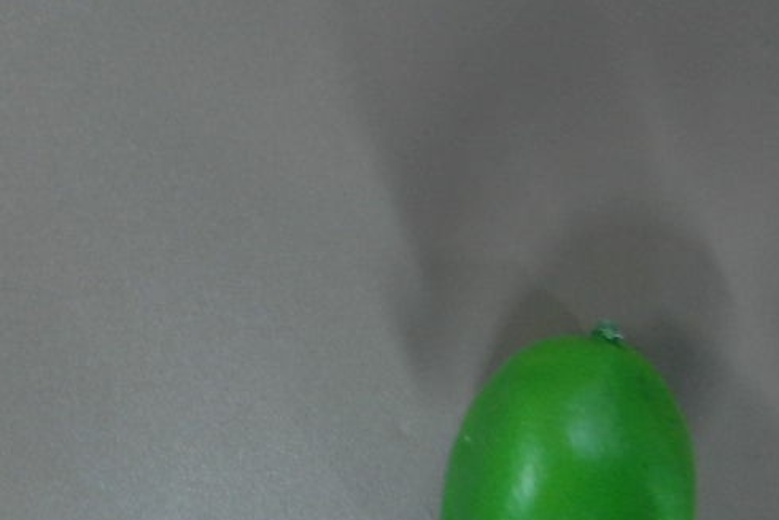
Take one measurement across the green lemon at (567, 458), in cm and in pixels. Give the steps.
Physical size: about 5.2 cm
Edges: (450, 458), (692, 458)
Apparent size = 692 - 450 = 242 px
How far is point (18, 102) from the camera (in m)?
0.18
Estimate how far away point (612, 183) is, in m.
0.18
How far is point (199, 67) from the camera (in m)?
0.18
